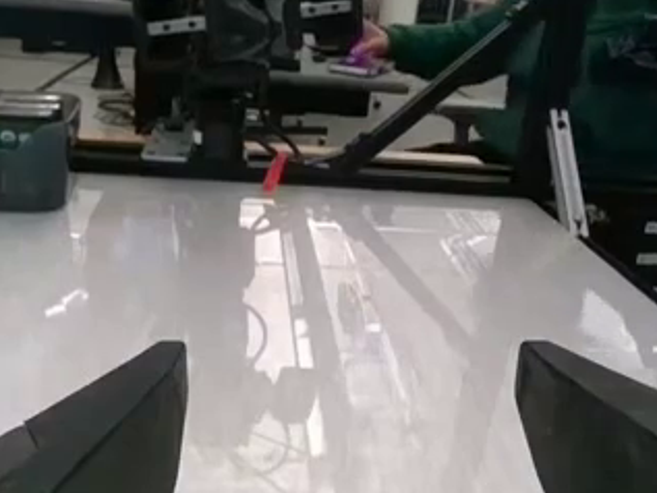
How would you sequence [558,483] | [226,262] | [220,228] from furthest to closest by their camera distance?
[220,228] → [226,262] → [558,483]

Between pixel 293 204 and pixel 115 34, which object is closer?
pixel 293 204

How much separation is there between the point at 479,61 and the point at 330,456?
52.4 centimetres

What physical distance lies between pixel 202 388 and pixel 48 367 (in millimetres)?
90

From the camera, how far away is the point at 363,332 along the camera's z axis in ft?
1.490

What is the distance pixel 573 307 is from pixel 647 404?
46.9 centimetres

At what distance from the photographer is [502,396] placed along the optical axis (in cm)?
40.6

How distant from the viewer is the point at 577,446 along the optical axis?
89 mm

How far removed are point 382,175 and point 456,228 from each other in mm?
126

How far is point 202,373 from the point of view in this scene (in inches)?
15.26

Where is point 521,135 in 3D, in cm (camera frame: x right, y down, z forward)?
(21.7, -12.6, 77.3)

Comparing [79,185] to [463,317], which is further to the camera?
[79,185]

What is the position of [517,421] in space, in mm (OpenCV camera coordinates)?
(106, 99, 384)

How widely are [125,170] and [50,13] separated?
461 millimetres

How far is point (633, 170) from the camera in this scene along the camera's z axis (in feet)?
2.853

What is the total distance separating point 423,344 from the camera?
44.7 cm

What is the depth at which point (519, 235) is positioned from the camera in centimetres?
65.5

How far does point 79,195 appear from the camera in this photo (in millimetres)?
620

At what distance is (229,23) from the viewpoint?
0.519m

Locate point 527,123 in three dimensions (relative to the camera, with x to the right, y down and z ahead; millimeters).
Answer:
(221, -137, 760)

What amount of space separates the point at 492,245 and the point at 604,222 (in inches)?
10.44

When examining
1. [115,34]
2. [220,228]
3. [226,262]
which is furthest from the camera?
[115,34]

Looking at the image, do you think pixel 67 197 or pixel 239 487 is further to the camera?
pixel 67 197
